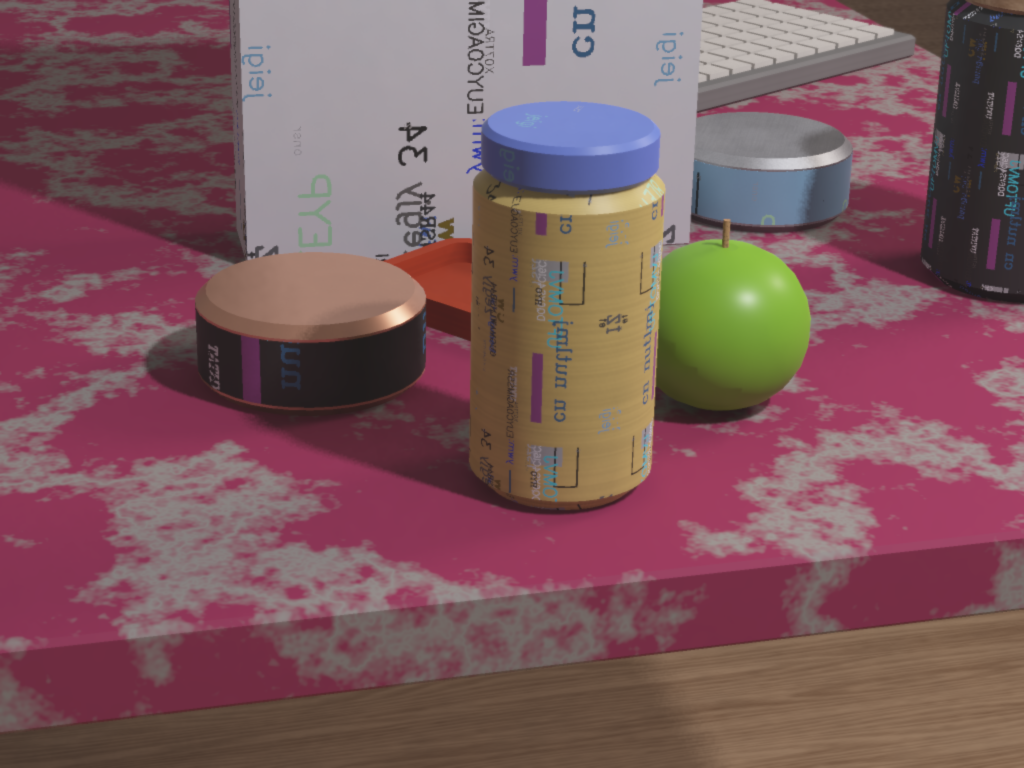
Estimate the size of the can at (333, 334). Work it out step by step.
Actual span ≈ 8.3 cm
Edges: (196, 334), (425, 334)
Span in pixels = 425 − 196 = 229 px
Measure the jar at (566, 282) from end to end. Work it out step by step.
Actual span ≈ 13.2 cm
Edges: (564, 509), (569, 101)
Span in pixels = √((569 − 564)² + (509 − 101)²) = 408 px
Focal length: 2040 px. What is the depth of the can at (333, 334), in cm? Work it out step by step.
Distance from the camera = focal length × actual span ÷ span in pixels = 2040 × 8.3 ÷ 229 = 73.9 cm
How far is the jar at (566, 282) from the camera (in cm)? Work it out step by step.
Distance from the camera = focal length × actual span ÷ span in pixels = 2040 × 13.2 ÷ 408 = 66.0 cm
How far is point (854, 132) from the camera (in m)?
1.08
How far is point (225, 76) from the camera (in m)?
1.17
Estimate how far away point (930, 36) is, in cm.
390.5
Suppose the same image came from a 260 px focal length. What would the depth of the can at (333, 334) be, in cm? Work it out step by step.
Distance from the camera = focal length × actual span ÷ span in pixels = 260 × 8.3 ÷ 229 = 9.4 cm
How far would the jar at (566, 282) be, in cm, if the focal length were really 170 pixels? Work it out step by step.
Distance from the camera = focal length × actual span ÷ span in pixels = 170 × 13.2 ÷ 408 = 5.5 cm
